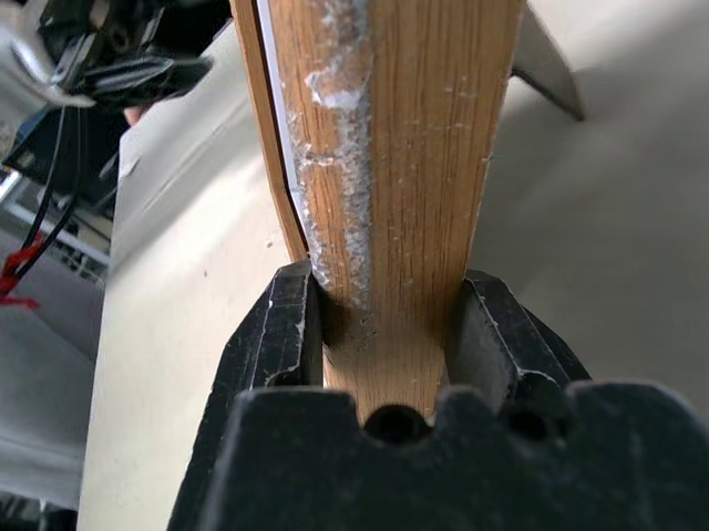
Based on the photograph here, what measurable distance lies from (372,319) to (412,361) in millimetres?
20

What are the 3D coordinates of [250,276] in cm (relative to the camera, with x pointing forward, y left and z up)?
(21.9, 4.9, -0.5)

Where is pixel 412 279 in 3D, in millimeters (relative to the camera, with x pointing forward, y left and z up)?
(79, -11, -3)

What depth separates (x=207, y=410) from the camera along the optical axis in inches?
2.46

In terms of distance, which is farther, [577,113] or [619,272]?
[577,113]

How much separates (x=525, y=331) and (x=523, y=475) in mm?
27

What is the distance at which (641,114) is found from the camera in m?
0.134

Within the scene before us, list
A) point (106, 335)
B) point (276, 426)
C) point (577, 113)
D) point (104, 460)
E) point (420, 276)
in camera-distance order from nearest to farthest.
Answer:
point (276, 426) < point (420, 276) < point (577, 113) < point (104, 460) < point (106, 335)

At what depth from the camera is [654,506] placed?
46mm

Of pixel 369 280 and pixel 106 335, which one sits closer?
pixel 369 280

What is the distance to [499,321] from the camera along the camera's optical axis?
0.075 metres

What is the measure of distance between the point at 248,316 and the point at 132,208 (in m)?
0.391

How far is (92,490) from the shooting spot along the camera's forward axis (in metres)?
0.202

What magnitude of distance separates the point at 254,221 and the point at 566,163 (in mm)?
163

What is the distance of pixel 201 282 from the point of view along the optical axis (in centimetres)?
24.7

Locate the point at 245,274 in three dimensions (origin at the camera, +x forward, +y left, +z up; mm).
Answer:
(222, 53, -5)

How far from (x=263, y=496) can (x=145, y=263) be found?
0.982ft

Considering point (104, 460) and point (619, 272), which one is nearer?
point (619, 272)

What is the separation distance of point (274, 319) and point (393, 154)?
3.3 cm

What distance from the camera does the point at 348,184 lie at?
0.211ft

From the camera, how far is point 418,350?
9.6cm

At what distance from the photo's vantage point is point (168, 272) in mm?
281

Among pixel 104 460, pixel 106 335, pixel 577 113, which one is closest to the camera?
pixel 577 113
